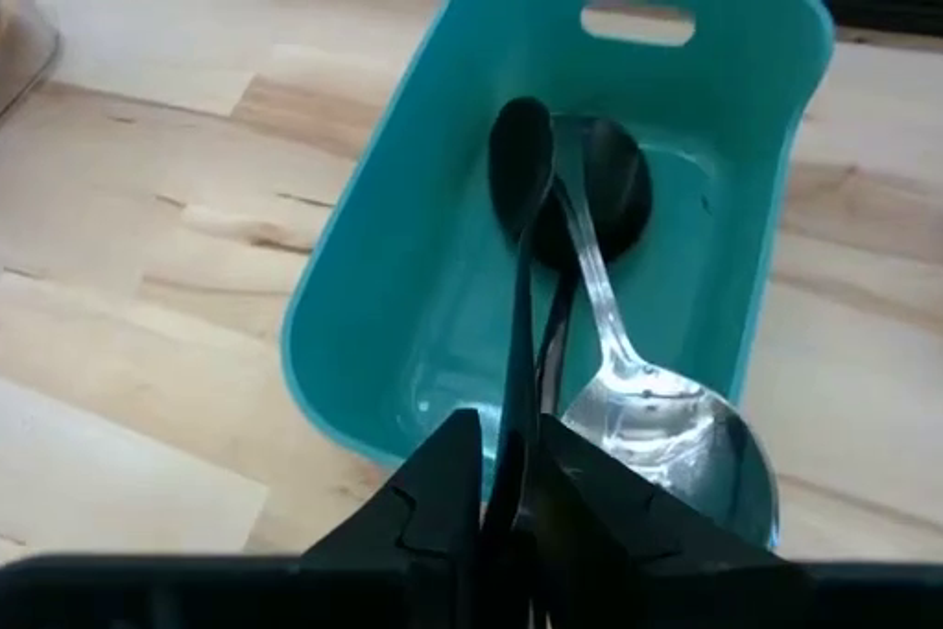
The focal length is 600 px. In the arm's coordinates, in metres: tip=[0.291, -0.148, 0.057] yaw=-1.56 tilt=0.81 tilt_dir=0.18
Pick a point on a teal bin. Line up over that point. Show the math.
Teal bin: at (393, 240)
Going straight down, the gripper lands at: (529, 502)
Gap right in the image ≈ -0.032 m
Gap up in the image ≈ 0.066 m
Image right, in the arm's axes = (cos(yaw), sin(yaw)) = (cos(-1.56), sin(-1.56)) = (0.011, -1.000)
Image up, in the arm's axes = (-sin(yaw), cos(yaw)) = (1.000, 0.011)
Move = gap right × image right + gap up × image up = -0.032 × (0.011, -1.000) + 0.066 × (1.000, 0.011) = (0.066, 0.033) m
New position = tip + move = (0.291, -0.148) + (0.066, 0.033) = (0.357, -0.115) m
Length of the move = √(0.066² + 0.033²) = 0.074 m
Lined up to begin with (within 0.02 m)? 0.074 ≥ 0.02, so no
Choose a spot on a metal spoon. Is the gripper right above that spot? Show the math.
Metal spoon: at (643, 397)
Going straight down, the gripper lands at: (529, 502)
Gap right in the image ≈ 0.025 m
Gap up in the image ≈ 0.009 m
Image right, in the arm's axes = (cos(yaw), sin(yaw)) = (cos(-1.56), sin(-1.56)) = (0.011, -1.000)
Image up, in the arm's axes = (-sin(yaw), cos(yaw)) = (1.000, 0.011)
Move = gap right × image right + gap up × image up = 0.025 × (0.011, -1.000) + 0.009 × (1.000, 0.011) = (0.009, -0.025) m
New position = tip + move = (0.291, -0.148) + (0.009, -0.025) = (0.300, -0.173) m
Length of the move = √(0.009² + (-0.025)²) = 0.027 m
Lined up (within 0.02 m)? 0.027 ≥ 0.02, so no
